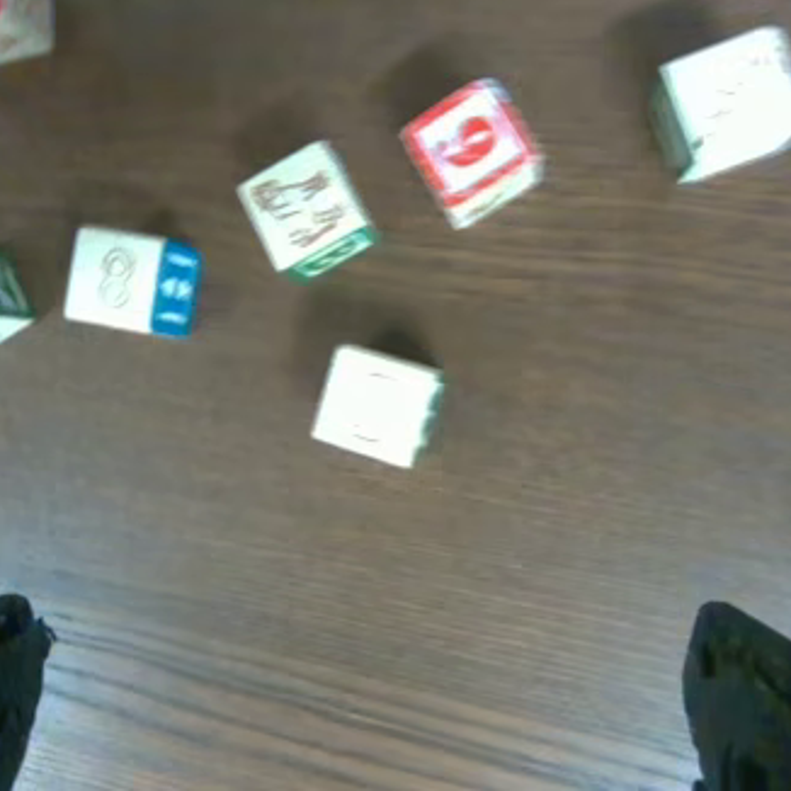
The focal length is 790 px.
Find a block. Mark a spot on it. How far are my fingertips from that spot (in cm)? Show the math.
Where the fingertips would meet: pixel (357, 640), depth ≈ 9.5 cm
Block: pixel (471, 146), depth ≈ 23.3 cm
Forward = object depth - fingertip depth = 23.3 - 9.5 = 13.8 cm
Right of the fingertips ≈ 3.3 cm
Down from the fingertips ≈ -9.5 cm
Distance = sqrt(forward^2 + right^2 + down^2) = sqrt(13.8^2 + 3.3^2 + (-9.5)^2) = 17.1 cm
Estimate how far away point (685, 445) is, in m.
0.247
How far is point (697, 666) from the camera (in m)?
0.093
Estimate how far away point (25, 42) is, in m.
0.288
